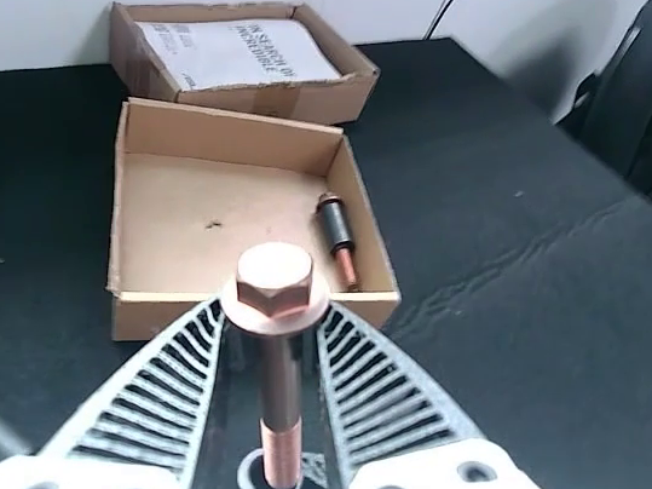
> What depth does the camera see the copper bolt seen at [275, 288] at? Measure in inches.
4.4
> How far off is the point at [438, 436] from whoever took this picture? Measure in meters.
0.089
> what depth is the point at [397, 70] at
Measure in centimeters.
65.8
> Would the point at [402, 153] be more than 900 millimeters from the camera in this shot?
Nope.
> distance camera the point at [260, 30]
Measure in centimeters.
49.7
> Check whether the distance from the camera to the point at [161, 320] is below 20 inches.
Yep.
